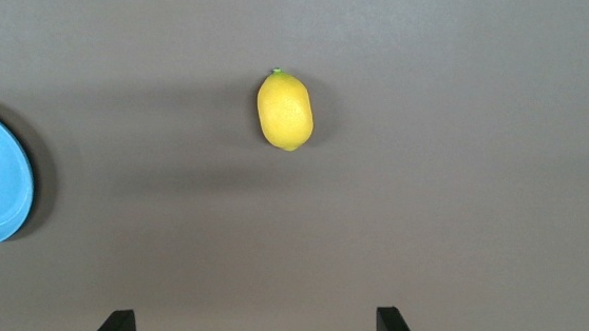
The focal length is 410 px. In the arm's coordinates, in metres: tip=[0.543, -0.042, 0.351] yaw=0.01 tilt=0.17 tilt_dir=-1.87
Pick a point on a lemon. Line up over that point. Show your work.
Lemon: pixel (285, 113)
Spot straight below the gripper: (286, 142)
Offset right in the image: about -0.001 m
Offset up in the image: about 0.035 m
Image right, in the arm's axes = (cos(yaw), sin(yaw)) = (cos(0.01), sin(0.01)) = (1.000, 0.010)
Image up, in the arm's axes = (-sin(yaw), cos(yaw)) = (-0.010, 1.000)
Move = offset right * image right + offset up * image up = -0.001 * (1.000, 0.010) + 0.035 * (-0.010, 1.000) = (-0.001, 0.035) m
Target = tip + move = (0.543, -0.042) + (-0.001, 0.035) = (0.542, -0.007) m
Length of the move = sqrt((-0.001)^2 + 0.035^2) = 0.035 m
Lined up to begin with (within 0.02 m)? 0.035 >= 0.02, so no
